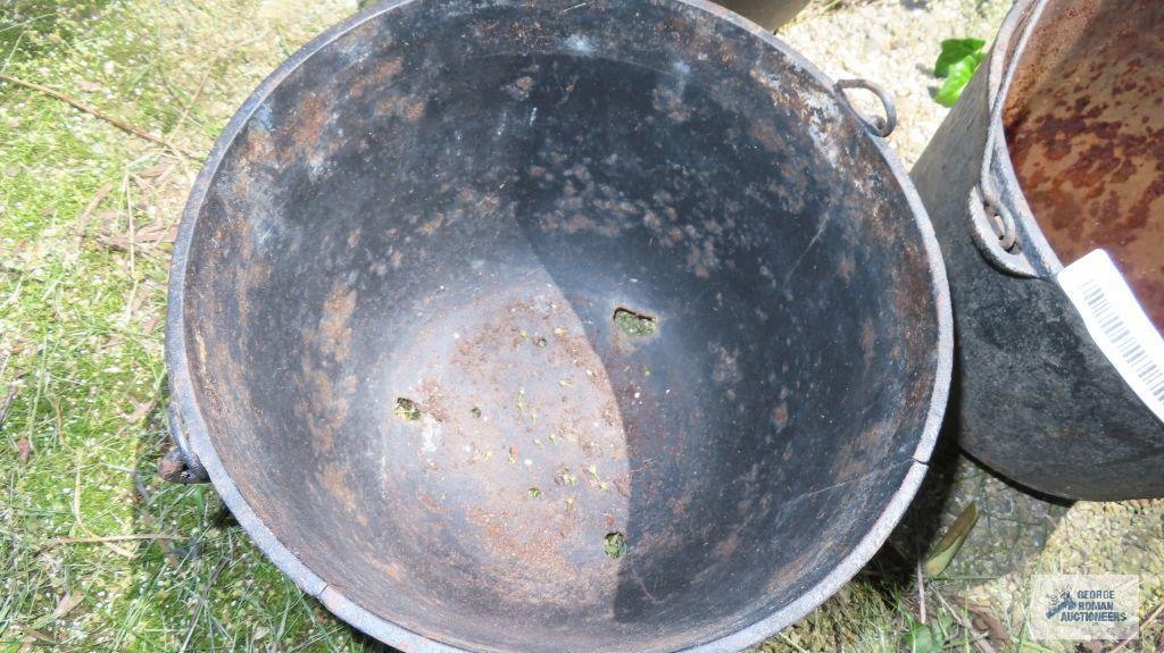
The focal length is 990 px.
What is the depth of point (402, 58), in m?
0.650
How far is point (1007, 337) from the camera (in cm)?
65.0
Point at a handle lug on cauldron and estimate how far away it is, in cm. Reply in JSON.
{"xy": [181, 455], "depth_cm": 55.0}
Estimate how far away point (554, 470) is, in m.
0.748
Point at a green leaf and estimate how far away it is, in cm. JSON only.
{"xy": [953, 541], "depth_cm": 77.5}
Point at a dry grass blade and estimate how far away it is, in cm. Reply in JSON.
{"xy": [105, 540], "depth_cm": 72.8}
